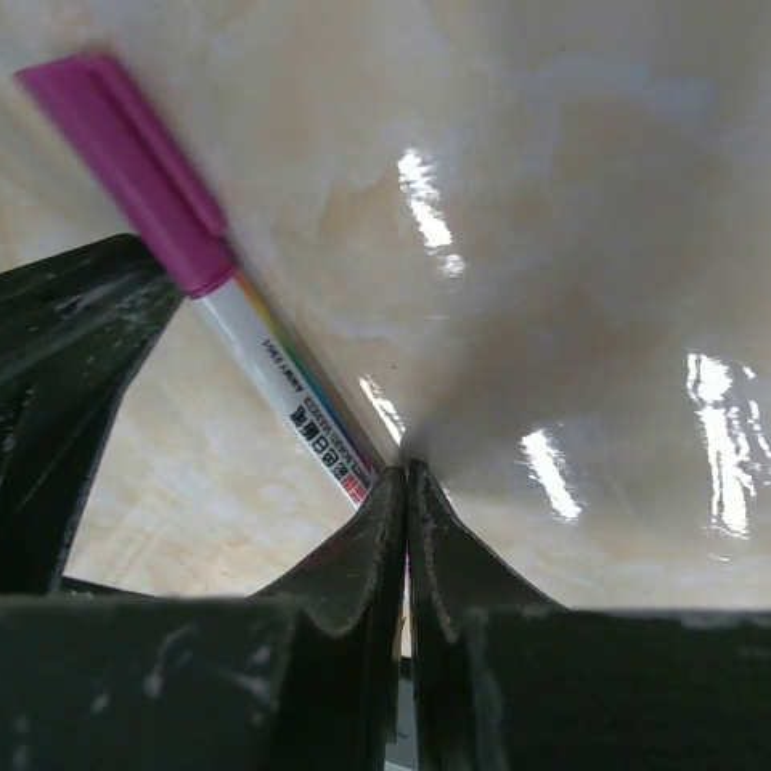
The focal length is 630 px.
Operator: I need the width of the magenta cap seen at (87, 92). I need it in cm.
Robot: 1.4 cm
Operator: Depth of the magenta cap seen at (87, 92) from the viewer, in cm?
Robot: 9.6 cm
